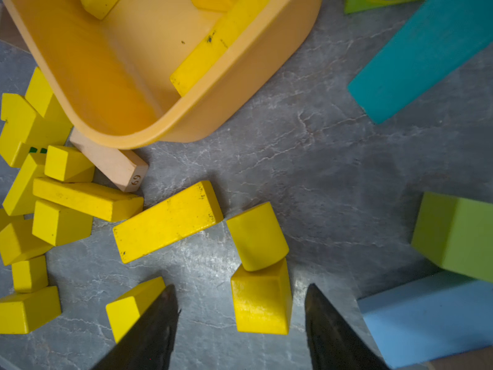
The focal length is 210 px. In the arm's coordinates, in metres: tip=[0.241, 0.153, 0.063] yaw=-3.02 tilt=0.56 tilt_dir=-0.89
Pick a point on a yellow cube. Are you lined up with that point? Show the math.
Yellow cube: at (261, 301)
Spot straight below the gripper: (252, 276)
Error right in the image ≈ 0.006 m
Error up in the image ≈ -0.012 m
Image right, in the arm's axes = (cos(yaw), sin(yaw)) = (cos(-3.02), sin(-3.02)) = (-0.993, -0.121)
Image up, in the arm's axes = (-sin(yaw), cos(yaw)) = (0.121, -0.993)
Move = error right · image right + error up · image up = 0.006 · (-0.993, -0.121) + (-0.012) · (0.121, -0.993) = (-0.007, 0.011) m
Target = tip + move = (0.241, 0.153) + (-0.007, 0.011) = (0.234, 0.164) m
Length of the move = √((-0.007)² + 0.011²) = 0.013 m
Lined up (within 0.02 m)? 0.013 < 0.02, so yes
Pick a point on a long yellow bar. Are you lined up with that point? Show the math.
Long yellow bar: at (167, 220)
Spot straight below the gripper: (252, 276)
Error right in the image ≈ -0.068 m
Error up in the image ≈ 0.023 m
Image right, in the arm's axes = (cos(yaw), sin(yaw)) = (cos(-3.02), sin(-3.02)) = (-0.993, -0.121)
Image up, in the arm's axes = (-sin(yaw), cos(yaw)) = (0.121, -0.993)
Move = error right · image right + error up · image up = -0.068 · (-0.993, -0.121) + 0.023 · (0.121, -0.993) = (0.070, -0.015) m
Target = tip + move = (0.241, 0.153) + (0.070, -0.015) = (0.311, 0.138) m
Length of the move = √(0.070² + (-0.015)²) = 0.072 m
Lined up (within 0.02 m)? 0.072 ≥ 0.02, so no
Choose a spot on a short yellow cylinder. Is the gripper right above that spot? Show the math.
Short yellow cylinder: at (257, 237)
Spot straight below the gripper: (252, 276)
Error right in the image ≈ 0.002 m
Error up in the image ≈ 0.021 m
Image right, in the arm's axes = (cos(yaw), sin(yaw)) = (cos(-3.02), sin(-3.02)) = (-0.993, -0.121)
Image up, in the arm's axes = (-sin(yaw), cos(yaw)) = (0.121, -0.993)
Move = error right · image right + error up · image up = 0.002 · (-0.993, -0.121) + 0.021 · (0.121, -0.993) = (0.001, -0.021) m
Target = tip + move = (0.241, 0.153) + (0.001, -0.021) = (0.242, 0.132) m
Length of the move = √(0.001² + (-0.021)²) = 0.021 m
Lined up (within 0.02 m)? 0.021 ≥ 0.02, so no
